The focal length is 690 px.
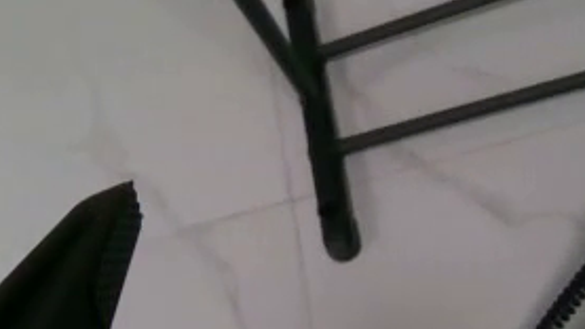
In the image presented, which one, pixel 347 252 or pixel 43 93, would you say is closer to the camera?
pixel 347 252

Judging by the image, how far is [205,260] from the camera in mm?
844

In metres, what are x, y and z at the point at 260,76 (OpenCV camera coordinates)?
(-0.040, -0.116, 0.937)

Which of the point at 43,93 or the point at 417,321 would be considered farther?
the point at 43,93

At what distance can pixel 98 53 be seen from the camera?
1.048 m

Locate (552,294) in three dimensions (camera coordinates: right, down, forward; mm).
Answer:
(275, 137, 696)

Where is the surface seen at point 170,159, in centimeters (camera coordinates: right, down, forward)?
(-16.0, -0.5, 92.6)

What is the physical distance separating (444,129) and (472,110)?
39 mm

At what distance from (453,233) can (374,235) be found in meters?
0.090

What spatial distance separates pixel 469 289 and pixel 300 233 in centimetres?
21.2

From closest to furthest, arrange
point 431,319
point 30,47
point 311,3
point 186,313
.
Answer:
point 431,319 < point 186,313 < point 311,3 < point 30,47

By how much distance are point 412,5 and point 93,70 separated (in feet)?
1.540

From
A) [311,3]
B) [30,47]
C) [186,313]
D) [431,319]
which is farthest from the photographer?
[30,47]

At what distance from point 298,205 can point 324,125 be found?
0.334ft

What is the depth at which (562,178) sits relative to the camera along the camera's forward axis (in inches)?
29.32

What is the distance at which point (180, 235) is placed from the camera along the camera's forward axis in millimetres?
871

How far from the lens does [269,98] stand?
91.7 centimetres

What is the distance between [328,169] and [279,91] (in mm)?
162

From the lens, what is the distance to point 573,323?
676 millimetres

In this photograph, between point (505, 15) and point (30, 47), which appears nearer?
point (505, 15)

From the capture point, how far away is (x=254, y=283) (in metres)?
0.810

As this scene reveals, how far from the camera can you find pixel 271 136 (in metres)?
0.892

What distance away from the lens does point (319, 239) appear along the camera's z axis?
0.807 meters
